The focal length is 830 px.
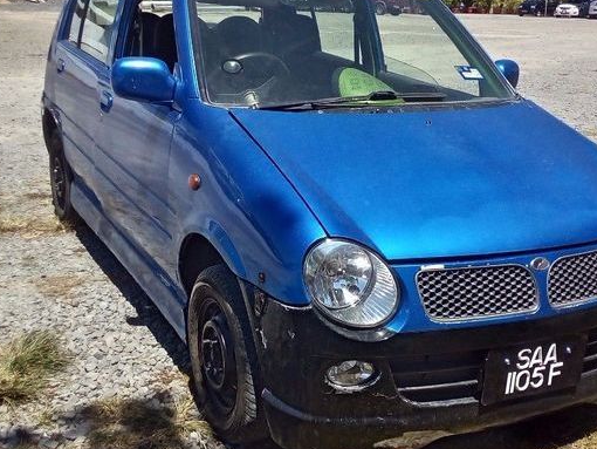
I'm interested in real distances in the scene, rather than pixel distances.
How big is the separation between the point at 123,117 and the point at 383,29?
4.47 feet

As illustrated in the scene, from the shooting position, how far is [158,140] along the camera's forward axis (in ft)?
11.2

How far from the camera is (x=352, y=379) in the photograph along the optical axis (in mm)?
2513

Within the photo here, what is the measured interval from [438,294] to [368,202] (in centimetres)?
38

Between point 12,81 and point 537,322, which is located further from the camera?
point 12,81

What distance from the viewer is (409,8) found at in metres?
4.12

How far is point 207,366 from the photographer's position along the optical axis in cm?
308

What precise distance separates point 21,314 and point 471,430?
8.11 ft

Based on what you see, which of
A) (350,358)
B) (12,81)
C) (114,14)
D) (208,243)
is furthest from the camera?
(12,81)

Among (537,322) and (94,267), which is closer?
(537,322)

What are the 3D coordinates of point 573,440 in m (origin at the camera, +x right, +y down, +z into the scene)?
(1.06, 0.83, 3.14)

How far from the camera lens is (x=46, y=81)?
5.48 metres

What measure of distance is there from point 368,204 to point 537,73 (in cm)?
1274

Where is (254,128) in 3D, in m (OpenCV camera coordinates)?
(-0.16, -0.35, 3.02)

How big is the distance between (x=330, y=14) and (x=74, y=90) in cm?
160

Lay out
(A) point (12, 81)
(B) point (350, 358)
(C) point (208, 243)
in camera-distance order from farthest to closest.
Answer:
(A) point (12, 81) > (C) point (208, 243) > (B) point (350, 358)

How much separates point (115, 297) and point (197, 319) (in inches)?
56.1

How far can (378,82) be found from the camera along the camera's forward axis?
3.64m

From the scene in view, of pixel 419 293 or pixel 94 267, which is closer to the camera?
pixel 419 293

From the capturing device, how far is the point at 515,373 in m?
2.57

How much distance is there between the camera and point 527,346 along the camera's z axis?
2.56 metres

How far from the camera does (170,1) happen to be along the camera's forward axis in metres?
3.63

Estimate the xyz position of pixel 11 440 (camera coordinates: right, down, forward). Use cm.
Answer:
(-107, 80, 314)
